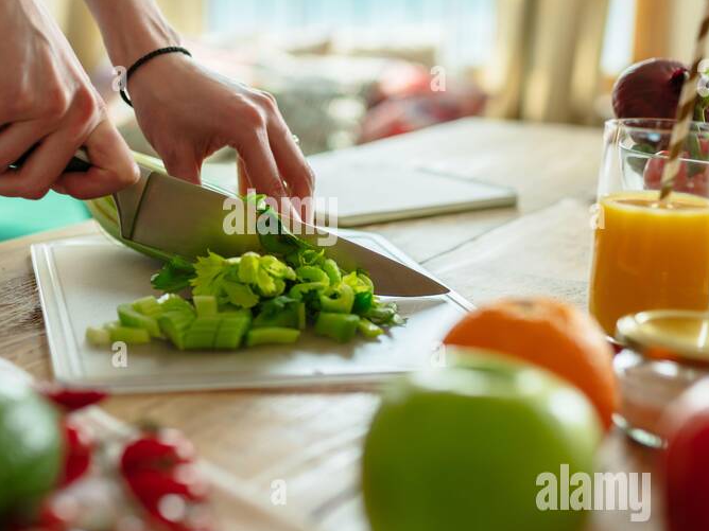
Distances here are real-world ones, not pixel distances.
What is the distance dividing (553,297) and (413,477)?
56 centimetres

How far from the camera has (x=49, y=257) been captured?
1060 millimetres

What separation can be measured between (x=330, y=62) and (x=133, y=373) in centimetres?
295

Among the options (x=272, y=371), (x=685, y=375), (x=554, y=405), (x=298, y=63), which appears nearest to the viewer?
(x=554, y=405)

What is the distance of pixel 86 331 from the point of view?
0.85 meters

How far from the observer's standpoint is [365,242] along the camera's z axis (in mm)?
1097

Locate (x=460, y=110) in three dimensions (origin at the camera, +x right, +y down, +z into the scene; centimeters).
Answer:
(31, -46, 348)

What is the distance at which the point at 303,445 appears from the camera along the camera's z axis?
0.68 metres

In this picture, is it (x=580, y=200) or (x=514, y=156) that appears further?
(x=514, y=156)

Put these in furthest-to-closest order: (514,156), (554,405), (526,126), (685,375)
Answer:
(526,126) → (514,156) → (685,375) → (554,405)

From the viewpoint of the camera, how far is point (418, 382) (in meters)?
0.51

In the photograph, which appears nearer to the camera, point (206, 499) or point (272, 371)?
point (206, 499)

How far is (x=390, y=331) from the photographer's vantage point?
0.89 metres

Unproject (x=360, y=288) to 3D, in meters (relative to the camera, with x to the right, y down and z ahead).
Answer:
(0.00, 0.02, 0.90)

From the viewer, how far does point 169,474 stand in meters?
0.54

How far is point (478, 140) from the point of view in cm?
189

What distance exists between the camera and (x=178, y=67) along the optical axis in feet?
3.82

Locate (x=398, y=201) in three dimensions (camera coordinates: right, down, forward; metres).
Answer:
(0.05, -0.07, 1.36)

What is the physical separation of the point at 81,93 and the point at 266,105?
0.84 ft

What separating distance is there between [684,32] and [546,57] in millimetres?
414

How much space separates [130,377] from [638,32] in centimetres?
321

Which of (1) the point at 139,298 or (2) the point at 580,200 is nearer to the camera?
(1) the point at 139,298

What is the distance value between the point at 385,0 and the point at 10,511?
12.5ft
